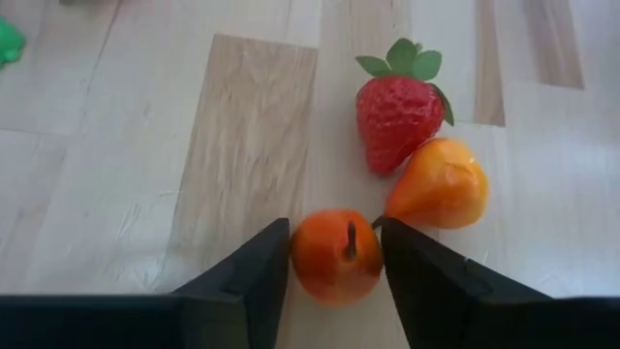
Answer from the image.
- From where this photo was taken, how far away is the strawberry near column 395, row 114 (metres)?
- 0.106 m or so.
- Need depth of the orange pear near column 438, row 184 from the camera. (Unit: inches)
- Around 3.8 in.
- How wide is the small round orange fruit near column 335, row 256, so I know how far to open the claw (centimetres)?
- I'd estimate 2.8 cm.
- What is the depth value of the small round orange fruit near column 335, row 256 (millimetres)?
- It's 91 mm away.
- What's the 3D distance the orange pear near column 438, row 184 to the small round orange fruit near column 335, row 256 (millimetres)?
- Estimated: 39 mm.
